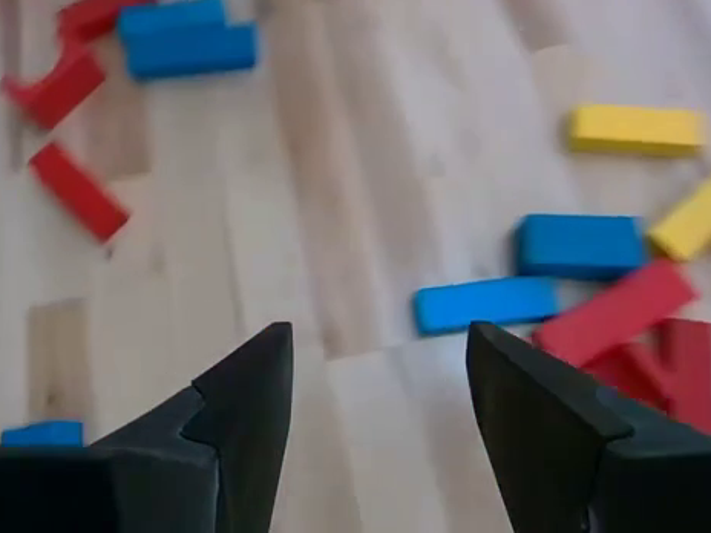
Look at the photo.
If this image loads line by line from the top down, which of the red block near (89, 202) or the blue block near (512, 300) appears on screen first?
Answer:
the red block
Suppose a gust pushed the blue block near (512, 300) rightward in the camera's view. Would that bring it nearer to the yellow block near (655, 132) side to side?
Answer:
yes
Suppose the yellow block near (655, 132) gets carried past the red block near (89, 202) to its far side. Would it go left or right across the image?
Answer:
left
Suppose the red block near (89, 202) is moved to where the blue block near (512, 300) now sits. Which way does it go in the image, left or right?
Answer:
right
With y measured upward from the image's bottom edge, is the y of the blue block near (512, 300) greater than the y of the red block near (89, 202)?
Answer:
no
